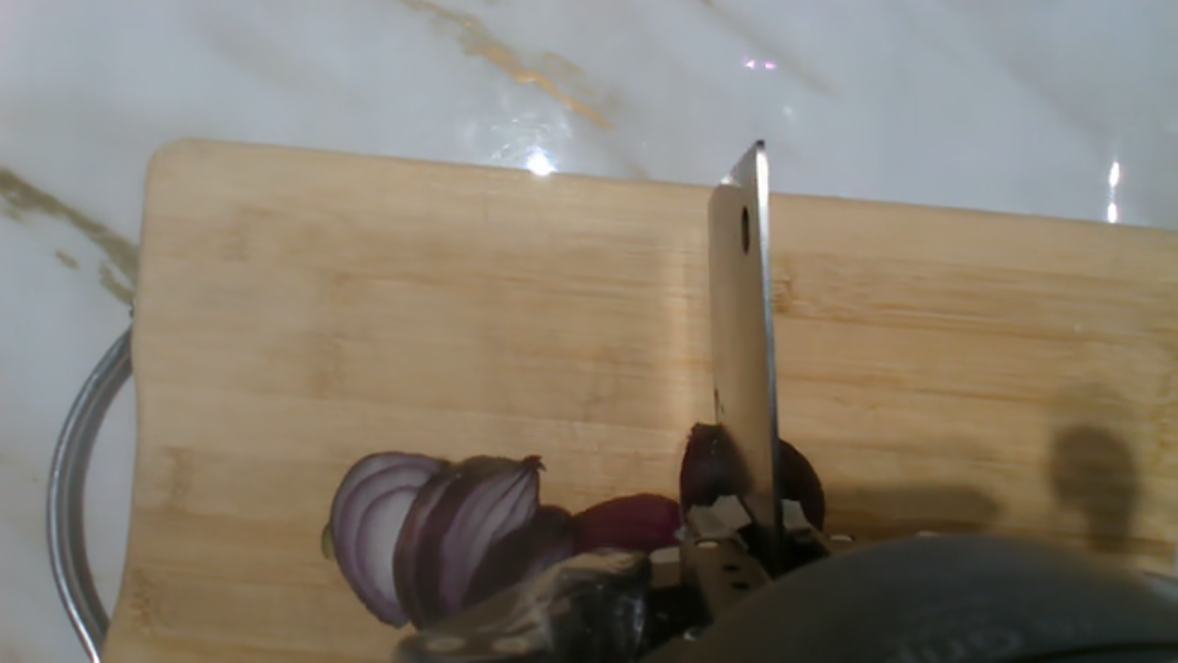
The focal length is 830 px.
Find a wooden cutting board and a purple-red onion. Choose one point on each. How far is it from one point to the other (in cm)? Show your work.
Wooden cutting board: at (438, 310), depth: about 26.4 cm
Purple-red onion: at (381, 481), depth: about 25.5 cm
Offset across the image: about 5.5 cm
Depth offset = 26.4 - 25.5 = 0.9 cm
Total distance = sqrt(offset across the image^2 + depth offset^2) = sqrt(5.5^2 + 0.9^2) = 5.6 cm
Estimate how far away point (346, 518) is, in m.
0.256
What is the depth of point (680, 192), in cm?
26.3
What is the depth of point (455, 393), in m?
0.264
